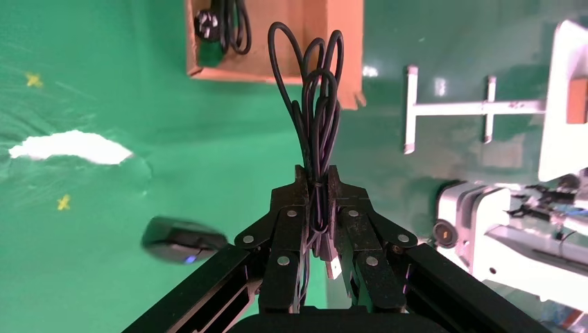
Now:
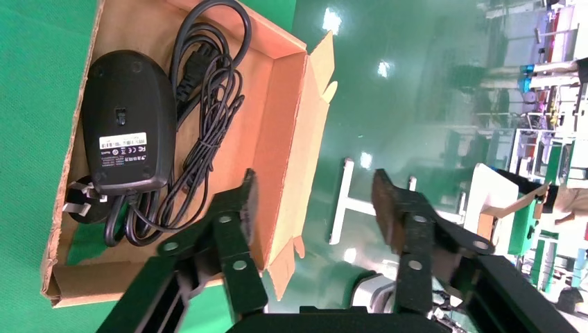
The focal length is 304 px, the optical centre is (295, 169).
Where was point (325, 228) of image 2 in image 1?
[397, 139]
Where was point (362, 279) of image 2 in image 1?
[446, 186]
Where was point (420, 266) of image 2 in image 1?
on the gripper
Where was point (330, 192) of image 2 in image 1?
[396, 104]
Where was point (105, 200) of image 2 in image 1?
[215, 24]
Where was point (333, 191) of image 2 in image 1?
[400, 103]
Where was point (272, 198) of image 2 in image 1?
[323, 30]
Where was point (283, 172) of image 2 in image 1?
[327, 5]
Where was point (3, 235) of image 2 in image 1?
[169, 54]
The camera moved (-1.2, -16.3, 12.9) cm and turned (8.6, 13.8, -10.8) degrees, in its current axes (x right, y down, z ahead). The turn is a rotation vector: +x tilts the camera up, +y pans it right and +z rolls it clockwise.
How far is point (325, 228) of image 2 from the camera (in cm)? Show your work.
Same point in image 1: (397, 139)
Lens distortion: small
Without the rotation = (397, 139) rotated by (-8.6, -13.8, 10.8) degrees = (320, 197)
Disparity in y = 197 - 228 = -31 px
Pixels from centre = 197 - 169 = 28 px
Depth = (focal length * move down - pixels from centre * move ahead) / disparity = (304 * (-16.3) - 28 * 12.9) / (-31) = (-4955.2 - 361.2) / (-31) = -5316.4 / (-31) = 171.5 cm
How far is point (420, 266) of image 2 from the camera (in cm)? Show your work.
Same point in image 1: it moves with the camera, so can't triangulate
Depth ~ 8.9 cm
